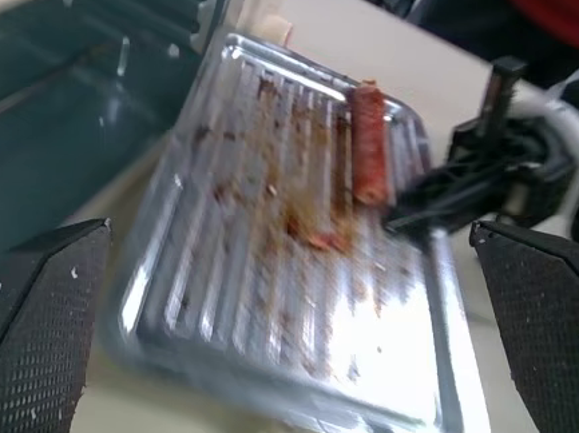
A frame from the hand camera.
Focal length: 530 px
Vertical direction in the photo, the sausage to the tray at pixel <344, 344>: down.
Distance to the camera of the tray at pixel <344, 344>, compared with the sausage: closer.
